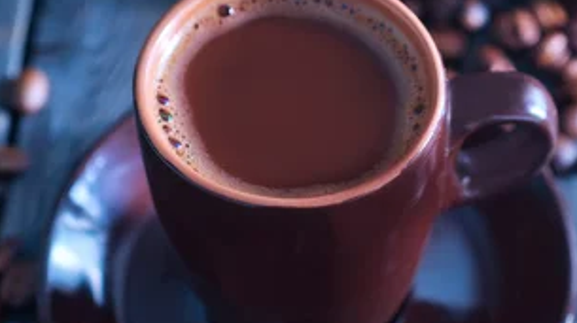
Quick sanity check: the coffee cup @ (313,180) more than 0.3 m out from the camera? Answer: Yes.
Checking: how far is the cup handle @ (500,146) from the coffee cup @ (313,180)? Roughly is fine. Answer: I get 0.05 m.
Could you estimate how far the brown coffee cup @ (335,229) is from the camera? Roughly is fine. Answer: It's about 0.40 m away.
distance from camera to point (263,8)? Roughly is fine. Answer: Close to 0.43 m.
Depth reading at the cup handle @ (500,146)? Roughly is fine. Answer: 0.44 m.
